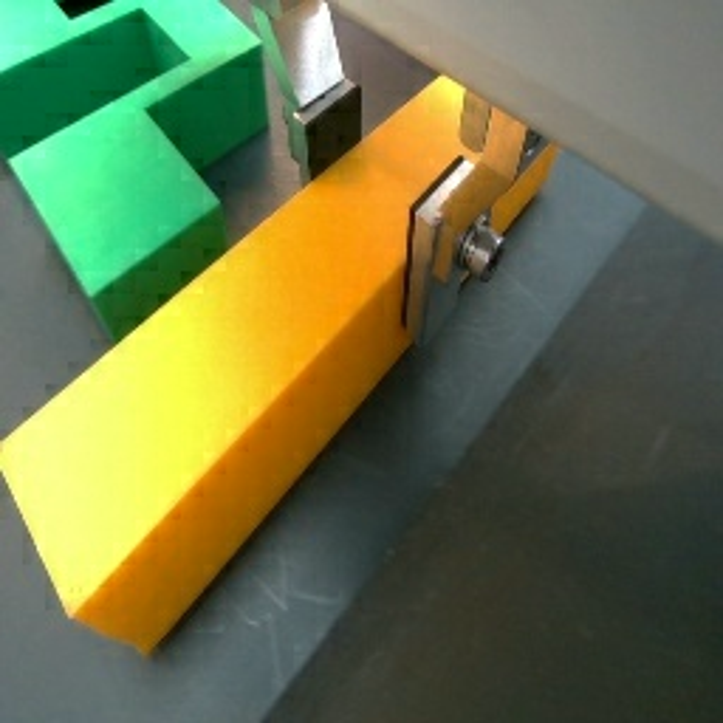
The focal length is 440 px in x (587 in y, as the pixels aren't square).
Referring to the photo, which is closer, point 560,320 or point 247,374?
point 247,374

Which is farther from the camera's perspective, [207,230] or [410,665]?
[207,230]

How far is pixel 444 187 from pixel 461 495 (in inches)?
2.38

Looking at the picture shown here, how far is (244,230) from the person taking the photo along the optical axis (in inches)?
7.09

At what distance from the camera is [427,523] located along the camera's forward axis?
0.387 feet

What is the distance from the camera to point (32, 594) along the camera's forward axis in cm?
12.0

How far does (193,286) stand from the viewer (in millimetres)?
111

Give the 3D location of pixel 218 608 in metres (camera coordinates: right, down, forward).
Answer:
(-0.037, 0.051, 0.120)

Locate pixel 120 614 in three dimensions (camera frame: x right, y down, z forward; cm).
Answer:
(-4.8, 3.9, 9.0)

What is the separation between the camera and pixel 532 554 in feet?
0.30

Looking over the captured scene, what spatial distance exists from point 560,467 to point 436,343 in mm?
63

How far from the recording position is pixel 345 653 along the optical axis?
0.10 metres

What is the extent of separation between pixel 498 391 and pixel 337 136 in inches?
3.28

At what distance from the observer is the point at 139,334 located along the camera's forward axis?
10.5cm

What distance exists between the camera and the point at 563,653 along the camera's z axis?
0.07 m

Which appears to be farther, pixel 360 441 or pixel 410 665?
pixel 360 441

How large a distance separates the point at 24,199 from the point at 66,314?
2.21 inches

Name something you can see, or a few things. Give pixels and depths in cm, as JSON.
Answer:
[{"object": "green notched block", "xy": [128, 170], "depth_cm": 14.8}]
